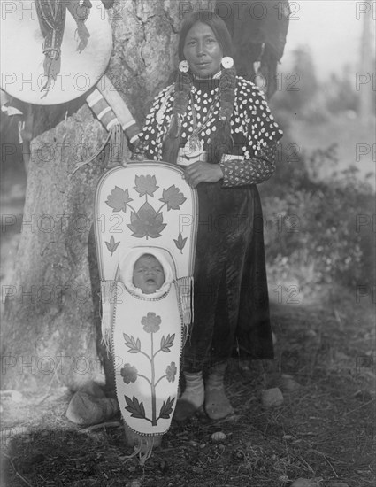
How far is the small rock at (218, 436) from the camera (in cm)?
299.6
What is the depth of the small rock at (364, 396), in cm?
350.2
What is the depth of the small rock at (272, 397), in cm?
335.0
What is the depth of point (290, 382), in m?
3.545
